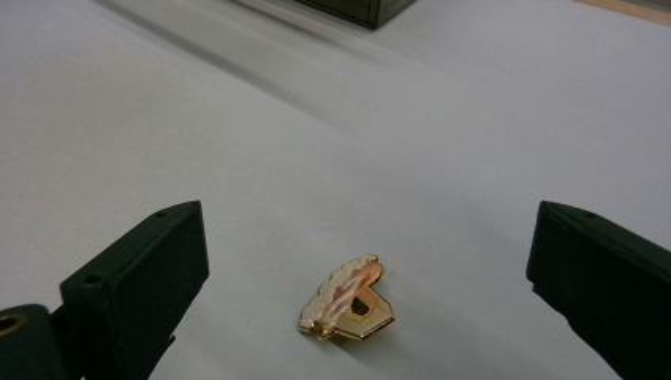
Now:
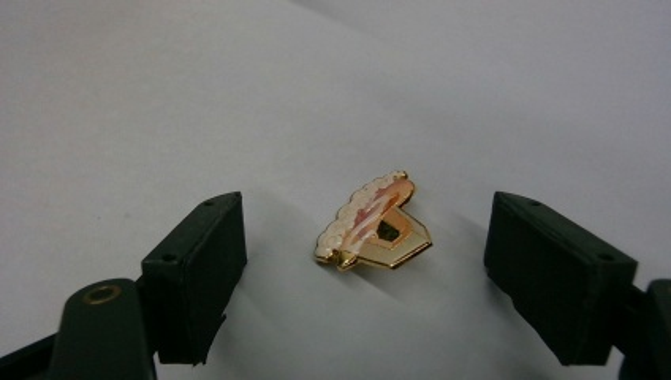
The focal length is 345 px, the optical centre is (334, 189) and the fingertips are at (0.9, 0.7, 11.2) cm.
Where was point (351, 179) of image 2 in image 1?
[332, 260]
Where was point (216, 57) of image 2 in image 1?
[222, 149]
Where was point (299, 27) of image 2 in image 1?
[293, 126]
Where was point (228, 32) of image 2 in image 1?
[234, 127]
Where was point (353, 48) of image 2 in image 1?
[338, 146]
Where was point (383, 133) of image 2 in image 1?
[360, 220]
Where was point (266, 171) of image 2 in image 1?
[261, 250]
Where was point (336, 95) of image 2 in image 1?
[322, 186]
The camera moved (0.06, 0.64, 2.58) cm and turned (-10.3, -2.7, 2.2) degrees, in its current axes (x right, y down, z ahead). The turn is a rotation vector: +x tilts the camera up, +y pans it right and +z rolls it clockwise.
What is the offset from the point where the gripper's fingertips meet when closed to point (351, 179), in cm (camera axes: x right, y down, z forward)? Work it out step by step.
Match in image 1: (332, 260)
Lens distortion: small
With the camera's turn undone = (332, 260) rotated by (10.3, 2.7, -2.2) degrees = (350, 197)
Parallax in y = 197 - 179 = 18 px
Pixels from centre = 197 - 189 = 8 px
Depth = (focal length * move down - pixels from centre * move ahead) / parallax = (345 * 0.64 - 8 * 2.58) / 18 = (220.8 - 20.64) / 18 = 200.16 / 18 = 11.1 cm
Right of the camera = (x - centre x) * depth / focal length = (351 - 334) * 11.1 / 345 = 0.5 cm
Down from the camera = (y - centre y) * depth / focal length = (179 - 189) * 11.1 / 345 = -0.3 cm
From the fingertips = (right, down, depth) - fingertips = (0.5, -0.3, 11.1) - (0.9, 0.7, 11.2) = (-0.4, -1.0, -0.1) cm
Is that point where the fingertips would close? yes
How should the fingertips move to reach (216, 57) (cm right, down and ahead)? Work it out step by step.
Match in image 1: (222, 149)
Lens distortion: small
With the camera's turn undone = (222, 149) rotated by (10.3, 2.7, -2.2) degrees = (233, 89)
Parallax in y = 89 - 57 = 32 px
Pixels from centre = 89 - 189 = -100 px
Depth = (focal length * move down - pixels from centre * move ahead) / parallax = (345 * 0.64 - (-100) * 2.58) / 32 = (220.8 - (-258)) / 32 = 478.8 / 32 = 15.0 cm
Right of the camera = (x - centre x) * depth / focal length = (216 - 334) * 15.0 / 345 = -5.1 cm
Down from the camera = (y - centre y) * depth / focal length = (57 - 189) * 15.0 / 345 = -5.7 cm
From the fingertips = (right, down, depth) - fingertips = (-5.1, -5.7, 15.0) - (0.9, 0.7, 11.2) = (-6.0, -6.4, 3.8) cm
Is that point where the fingertips would close? no
